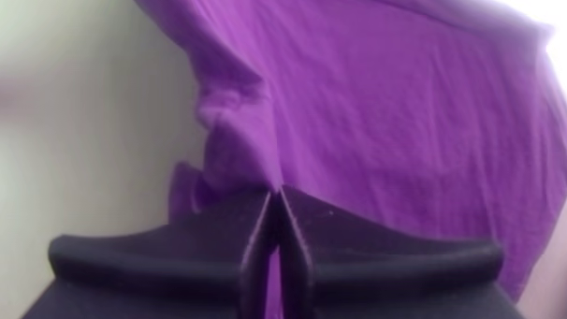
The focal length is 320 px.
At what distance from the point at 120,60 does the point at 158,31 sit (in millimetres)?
51

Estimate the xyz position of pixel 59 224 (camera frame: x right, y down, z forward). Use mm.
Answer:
(-208, 70, 246)

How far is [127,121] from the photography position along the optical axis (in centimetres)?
27.3

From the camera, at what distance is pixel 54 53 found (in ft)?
0.95

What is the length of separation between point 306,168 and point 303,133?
0.03 m

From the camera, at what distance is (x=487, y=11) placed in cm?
28.0

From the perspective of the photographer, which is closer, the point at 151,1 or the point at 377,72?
the point at 151,1

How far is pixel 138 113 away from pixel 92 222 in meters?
0.11

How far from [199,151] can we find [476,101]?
0.27 m

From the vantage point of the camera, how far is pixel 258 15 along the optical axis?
0.28 meters

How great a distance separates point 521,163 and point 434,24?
0.17 metres

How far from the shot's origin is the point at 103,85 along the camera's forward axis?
28.2 centimetres

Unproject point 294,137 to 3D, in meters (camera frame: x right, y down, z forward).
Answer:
(0.009, -0.018, 0.255)

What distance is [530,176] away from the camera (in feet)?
0.82

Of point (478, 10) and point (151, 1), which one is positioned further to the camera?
point (478, 10)

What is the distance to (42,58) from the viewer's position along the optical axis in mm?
289

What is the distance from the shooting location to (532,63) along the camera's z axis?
27.6 centimetres

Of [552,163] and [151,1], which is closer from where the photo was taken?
[151,1]

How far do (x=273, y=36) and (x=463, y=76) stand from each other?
19.5 centimetres

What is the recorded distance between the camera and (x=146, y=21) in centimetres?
30.2

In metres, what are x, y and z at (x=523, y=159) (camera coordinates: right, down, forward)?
(0.236, 0.010, 0.253)
